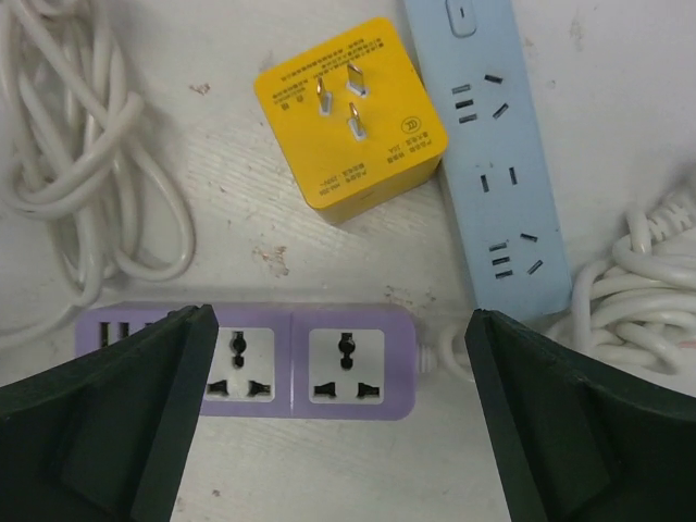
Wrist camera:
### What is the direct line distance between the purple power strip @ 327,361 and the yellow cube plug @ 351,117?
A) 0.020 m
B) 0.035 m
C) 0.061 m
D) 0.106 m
D)

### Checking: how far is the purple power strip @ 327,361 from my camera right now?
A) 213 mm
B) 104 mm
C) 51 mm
A)

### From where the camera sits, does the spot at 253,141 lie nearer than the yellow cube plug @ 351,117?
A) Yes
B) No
B)

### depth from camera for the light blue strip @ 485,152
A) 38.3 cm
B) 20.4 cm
B)

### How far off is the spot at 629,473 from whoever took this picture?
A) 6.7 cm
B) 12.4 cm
A)

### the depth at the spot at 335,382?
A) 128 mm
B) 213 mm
B)

